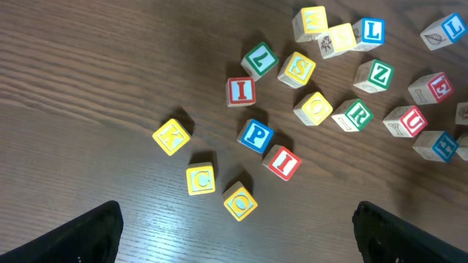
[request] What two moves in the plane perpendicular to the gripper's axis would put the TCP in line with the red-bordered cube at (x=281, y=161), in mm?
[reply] Right by 53 mm, then down by 79 mm.
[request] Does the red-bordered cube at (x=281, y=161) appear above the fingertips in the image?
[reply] Yes.
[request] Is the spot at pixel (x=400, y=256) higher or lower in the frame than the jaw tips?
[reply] Lower.
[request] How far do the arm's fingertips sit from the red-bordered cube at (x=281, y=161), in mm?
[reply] About 187 mm.
